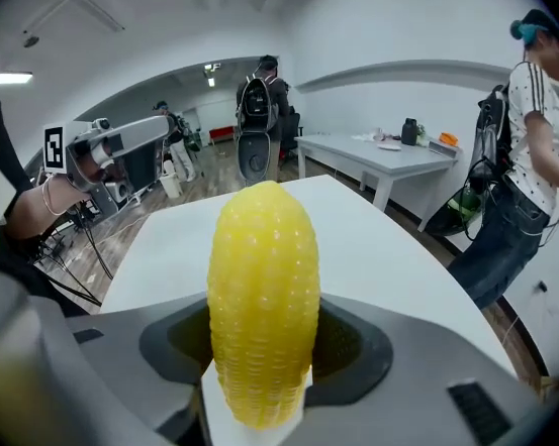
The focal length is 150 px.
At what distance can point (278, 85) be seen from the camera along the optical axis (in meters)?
1.055

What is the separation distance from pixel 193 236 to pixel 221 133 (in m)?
6.154

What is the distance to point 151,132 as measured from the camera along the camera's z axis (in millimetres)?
116

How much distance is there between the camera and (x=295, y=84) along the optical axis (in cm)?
231.4

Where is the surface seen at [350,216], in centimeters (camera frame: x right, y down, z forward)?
(17.9, -1.5, 37.3)

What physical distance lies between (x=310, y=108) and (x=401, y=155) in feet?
7.945

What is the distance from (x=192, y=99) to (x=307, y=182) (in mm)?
6142

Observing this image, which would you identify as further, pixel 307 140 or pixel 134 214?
pixel 134 214

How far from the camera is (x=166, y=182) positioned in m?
1.941

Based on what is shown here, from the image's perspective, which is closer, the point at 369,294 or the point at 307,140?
the point at 369,294

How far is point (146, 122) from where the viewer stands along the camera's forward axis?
4.15 inches

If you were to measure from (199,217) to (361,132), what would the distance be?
2156 mm

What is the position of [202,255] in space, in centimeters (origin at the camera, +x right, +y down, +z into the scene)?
(-16.6, 7.3, 30.4)

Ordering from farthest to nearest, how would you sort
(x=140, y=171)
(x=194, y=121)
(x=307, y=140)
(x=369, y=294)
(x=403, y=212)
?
(x=194, y=121) > (x=403, y=212) > (x=307, y=140) > (x=369, y=294) > (x=140, y=171)

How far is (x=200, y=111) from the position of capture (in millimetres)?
4251

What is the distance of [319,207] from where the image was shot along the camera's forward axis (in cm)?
41.8

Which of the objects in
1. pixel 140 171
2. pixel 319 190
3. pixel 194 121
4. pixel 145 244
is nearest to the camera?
pixel 140 171

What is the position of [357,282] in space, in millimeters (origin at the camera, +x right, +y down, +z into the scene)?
(134, 101, 243)

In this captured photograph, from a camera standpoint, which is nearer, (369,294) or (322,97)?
(369,294)

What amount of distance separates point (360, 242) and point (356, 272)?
0.077 m

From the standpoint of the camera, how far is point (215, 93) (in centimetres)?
403.6

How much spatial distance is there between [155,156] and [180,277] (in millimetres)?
228

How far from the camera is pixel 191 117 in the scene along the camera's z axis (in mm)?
4263
